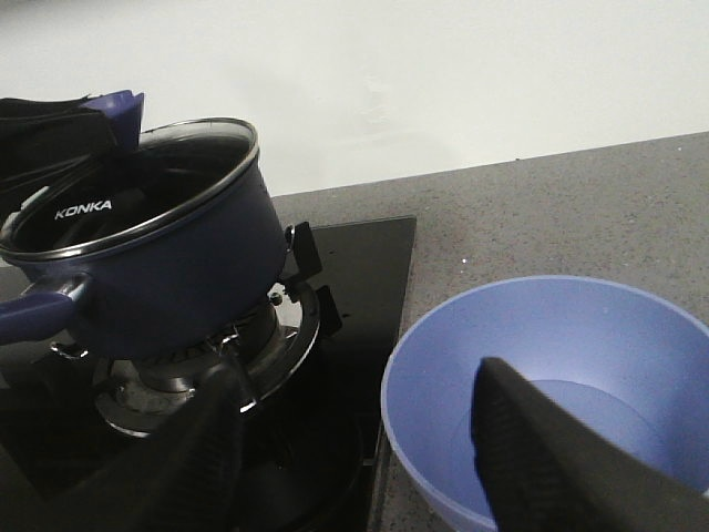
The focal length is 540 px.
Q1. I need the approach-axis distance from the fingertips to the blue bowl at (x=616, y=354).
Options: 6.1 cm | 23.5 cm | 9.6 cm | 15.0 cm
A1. 15.0 cm

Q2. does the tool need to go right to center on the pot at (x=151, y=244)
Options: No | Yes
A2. No

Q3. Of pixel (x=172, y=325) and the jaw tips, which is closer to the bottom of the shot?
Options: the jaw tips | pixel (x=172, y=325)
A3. the jaw tips

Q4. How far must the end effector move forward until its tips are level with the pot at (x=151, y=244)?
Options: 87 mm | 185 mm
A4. 185 mm

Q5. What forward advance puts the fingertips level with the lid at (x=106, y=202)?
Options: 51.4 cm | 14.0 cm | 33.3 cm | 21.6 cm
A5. 21.6 cm

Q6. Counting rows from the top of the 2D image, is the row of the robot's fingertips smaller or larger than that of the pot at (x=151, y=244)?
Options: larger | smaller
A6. larger

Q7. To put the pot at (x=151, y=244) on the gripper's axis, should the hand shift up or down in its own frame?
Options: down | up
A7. down

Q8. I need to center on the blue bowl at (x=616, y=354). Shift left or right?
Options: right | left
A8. right

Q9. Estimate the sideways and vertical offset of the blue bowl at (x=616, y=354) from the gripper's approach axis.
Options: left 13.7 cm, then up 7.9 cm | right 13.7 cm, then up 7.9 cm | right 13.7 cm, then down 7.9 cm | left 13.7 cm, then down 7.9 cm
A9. right 13.7 cm, then down 7.9 cm

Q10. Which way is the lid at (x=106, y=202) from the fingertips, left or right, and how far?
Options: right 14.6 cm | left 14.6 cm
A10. left 14.6 cm

